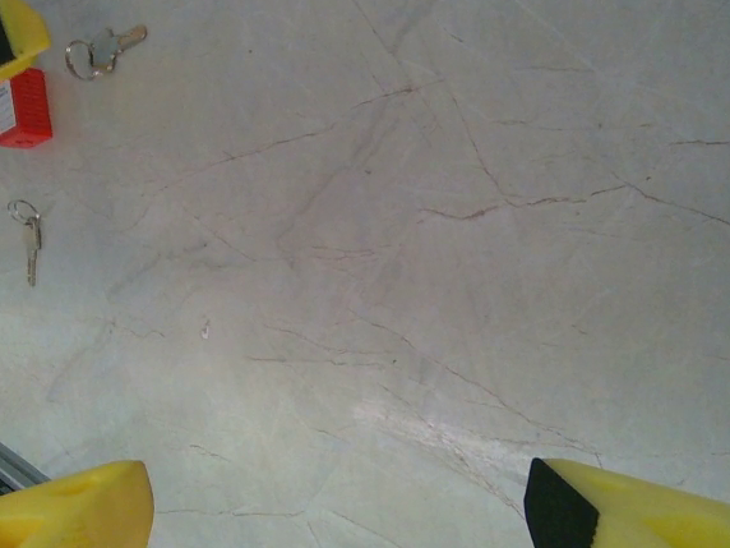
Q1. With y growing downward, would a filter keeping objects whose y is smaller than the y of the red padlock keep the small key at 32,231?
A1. No.

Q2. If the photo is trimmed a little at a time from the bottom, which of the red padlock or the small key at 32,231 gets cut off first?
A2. The small key.

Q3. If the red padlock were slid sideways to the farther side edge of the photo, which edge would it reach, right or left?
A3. Right.

